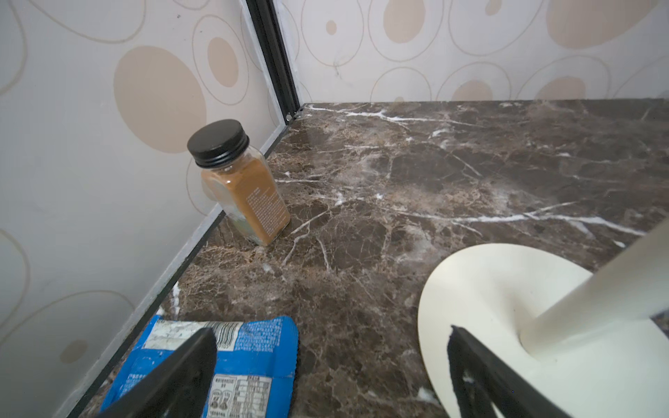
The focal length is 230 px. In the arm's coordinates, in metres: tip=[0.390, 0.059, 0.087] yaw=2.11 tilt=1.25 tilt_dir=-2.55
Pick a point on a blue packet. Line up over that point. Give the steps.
Blue packet: at (256, 347)
Going straight down, the gripper lands at: (352, 382)
Gap right in the image ≈ -0.065 m
Gap up in the image ≈ 0.019 m
Image right, in the arm's axes = (cos(yaw), sin(yaw)) = (cos(2.11), sin(2.11)) = (-0.513, 0.858)
Image up, in the arm's axes = (-sin(yaw), cos(yaw)) = (-0.858, -0.513)
Move = gap right * image right + gap up * image up = -0.065 * (-0.513, 0.858) + 0.019 * (-0.858, -0.513) = (0.017, -0.066) m
Goal = tip + move = (0.390, 0.059) + (0.017, -0.066) = (0.407, -0.007) m
Distance to move = sqrt(0.017^2 + (-0.066)^2) = 0.068 m
Lined up to begin with (within 0.02 m)? 0.068 >= 0.02, so no
